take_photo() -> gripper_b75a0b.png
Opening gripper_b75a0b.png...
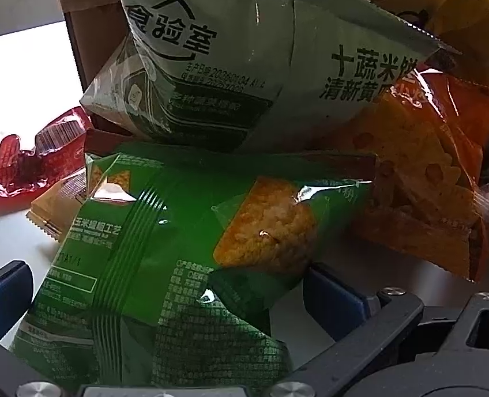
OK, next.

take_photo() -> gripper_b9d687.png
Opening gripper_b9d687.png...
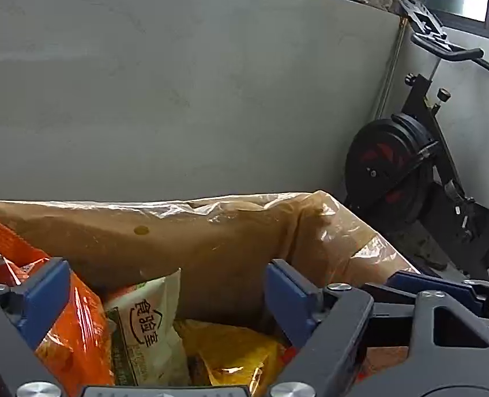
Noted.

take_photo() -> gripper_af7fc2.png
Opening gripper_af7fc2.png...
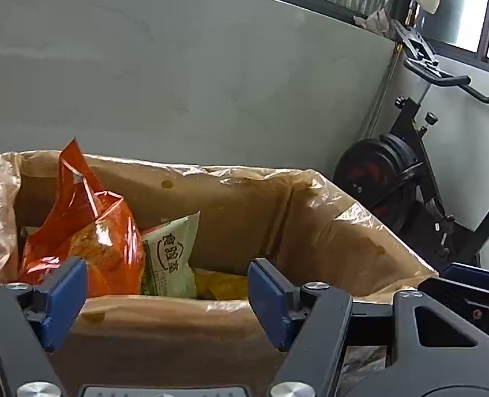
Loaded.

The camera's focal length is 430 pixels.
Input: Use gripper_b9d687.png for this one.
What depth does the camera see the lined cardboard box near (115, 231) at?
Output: Roughly 285 millimeters.
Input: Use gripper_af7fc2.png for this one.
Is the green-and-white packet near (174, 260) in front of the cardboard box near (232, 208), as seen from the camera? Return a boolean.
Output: True
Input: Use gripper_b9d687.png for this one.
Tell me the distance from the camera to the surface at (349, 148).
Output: About 2012 millimeters from the camera.
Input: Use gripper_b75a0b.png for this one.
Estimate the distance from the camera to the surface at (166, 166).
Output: Looks like 141 millimeters.
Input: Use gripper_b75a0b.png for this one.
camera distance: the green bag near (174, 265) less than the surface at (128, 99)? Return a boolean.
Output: True
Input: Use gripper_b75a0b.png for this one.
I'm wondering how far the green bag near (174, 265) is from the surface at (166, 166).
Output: Straight line: 41 millimeters.
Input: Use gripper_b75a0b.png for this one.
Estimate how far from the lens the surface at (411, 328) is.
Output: That's 92 millimeters.
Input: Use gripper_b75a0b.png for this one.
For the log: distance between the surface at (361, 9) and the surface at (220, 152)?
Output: 76 millimeters or so.
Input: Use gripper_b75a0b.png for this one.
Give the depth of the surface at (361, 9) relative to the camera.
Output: It's about 146 millimeters away.
